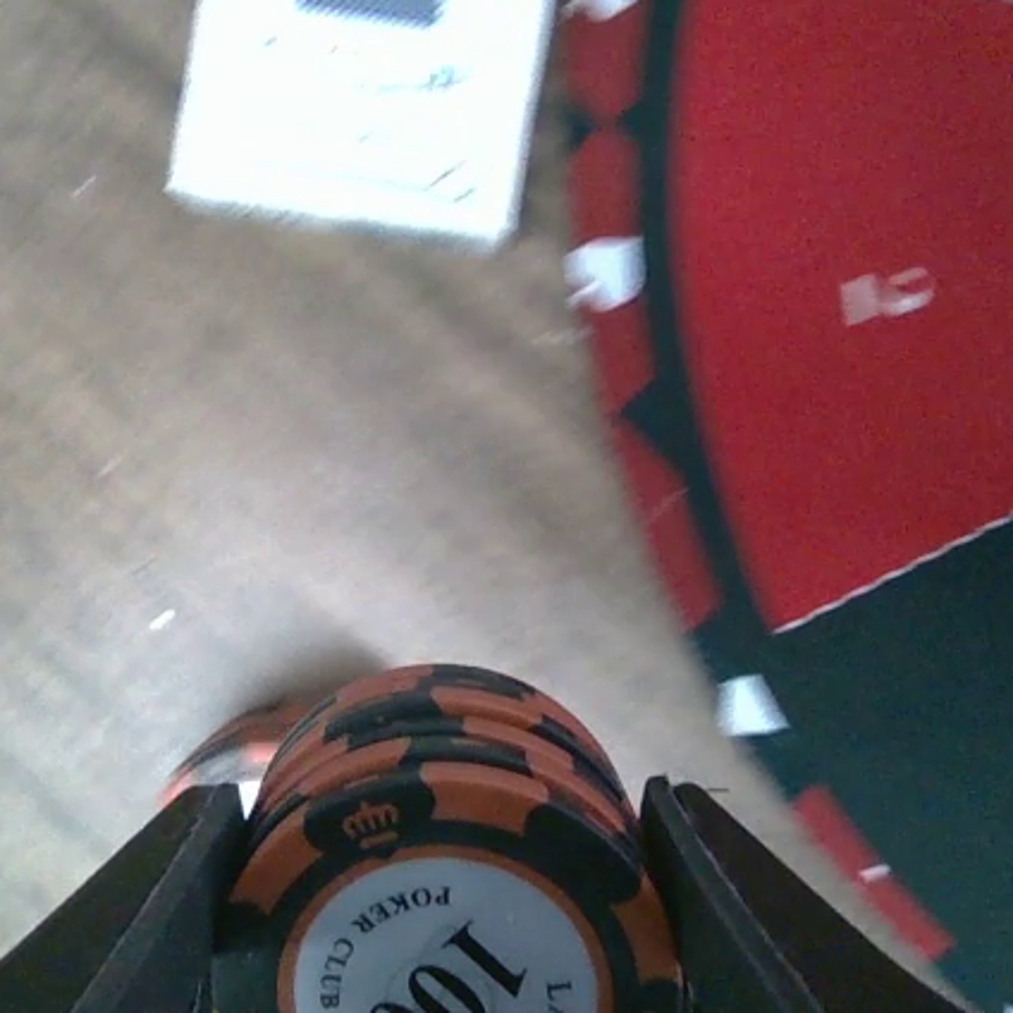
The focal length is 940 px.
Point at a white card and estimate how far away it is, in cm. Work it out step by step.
Position in the image: (364, 72)
Opposite edges: (193, 40), (536, 89)
Apparent size = sqrt((536 - 193)**2 + (89 - 40)**2) = 346 px
Physical size ~ 6.5 cm
Distance = focal length * physical size / apparent size = 940 * 6.5 / 346 = 17.7 cm
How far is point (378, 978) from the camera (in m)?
0.079
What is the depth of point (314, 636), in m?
0.200
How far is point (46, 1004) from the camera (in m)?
0.055
